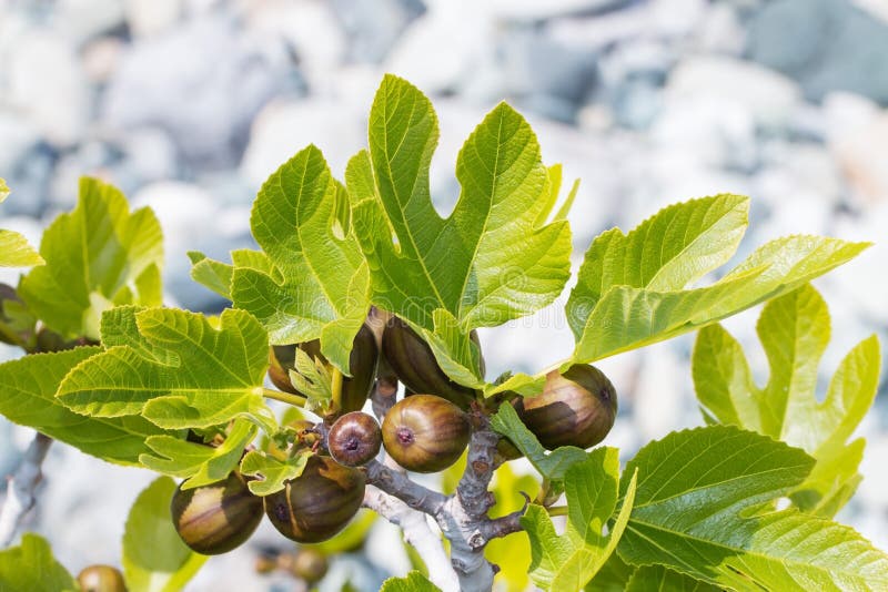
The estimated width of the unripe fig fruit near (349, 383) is four centimetres.
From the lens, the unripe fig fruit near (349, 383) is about forty-eight centimetres away.
